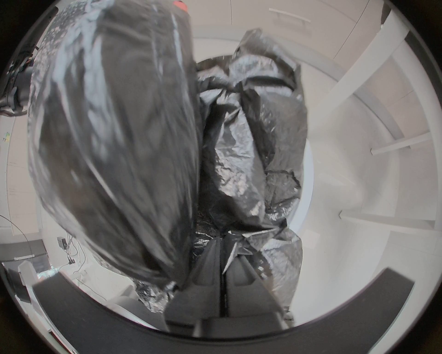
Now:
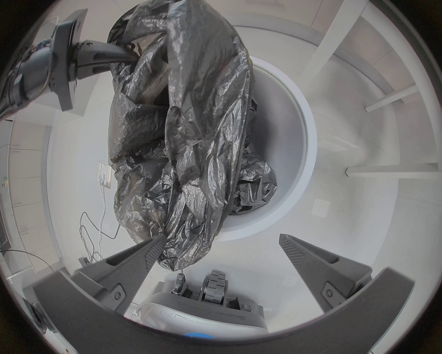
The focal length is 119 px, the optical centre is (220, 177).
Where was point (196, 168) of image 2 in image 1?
moved
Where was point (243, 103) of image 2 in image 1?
moved
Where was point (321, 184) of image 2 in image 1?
[312, 222]
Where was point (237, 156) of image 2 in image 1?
moved
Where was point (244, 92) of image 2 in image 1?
moved
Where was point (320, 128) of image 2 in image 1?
[322, 166]
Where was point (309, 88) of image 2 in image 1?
[318, 122]
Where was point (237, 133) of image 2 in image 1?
moved
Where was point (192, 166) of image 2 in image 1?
moved
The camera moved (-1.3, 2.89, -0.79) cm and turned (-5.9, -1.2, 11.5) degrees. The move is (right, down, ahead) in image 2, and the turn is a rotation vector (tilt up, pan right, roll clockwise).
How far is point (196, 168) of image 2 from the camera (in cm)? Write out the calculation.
Same point in image 1: it moved, so can't triangulate
Depth ≈ 8.6 cm
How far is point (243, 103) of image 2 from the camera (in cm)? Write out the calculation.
Same point in image 1: it moved, so can't triangulate
Depth ≈ 7.2 cm
